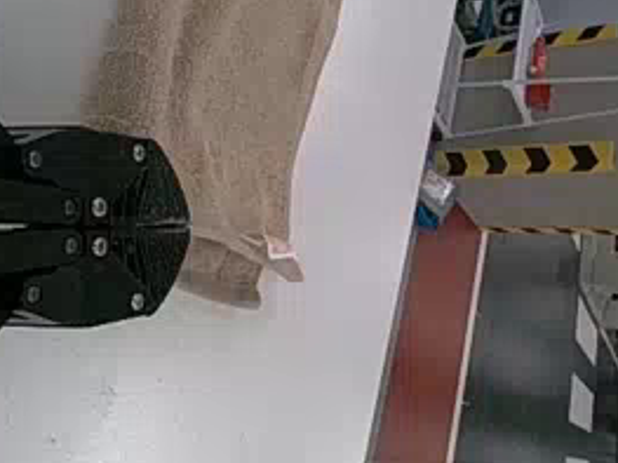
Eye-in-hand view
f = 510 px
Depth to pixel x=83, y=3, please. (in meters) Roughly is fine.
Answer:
approx. 0.24 meters
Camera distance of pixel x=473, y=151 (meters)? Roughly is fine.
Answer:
approx. 2.30 meters
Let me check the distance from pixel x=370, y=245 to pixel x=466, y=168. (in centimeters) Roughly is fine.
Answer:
approx. 206 centimeters
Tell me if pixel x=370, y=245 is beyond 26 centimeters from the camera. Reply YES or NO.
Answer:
YES
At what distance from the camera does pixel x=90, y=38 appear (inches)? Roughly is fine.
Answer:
approx. 10 inches
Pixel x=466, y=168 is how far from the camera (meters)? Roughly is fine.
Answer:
approx. 2.35 meters
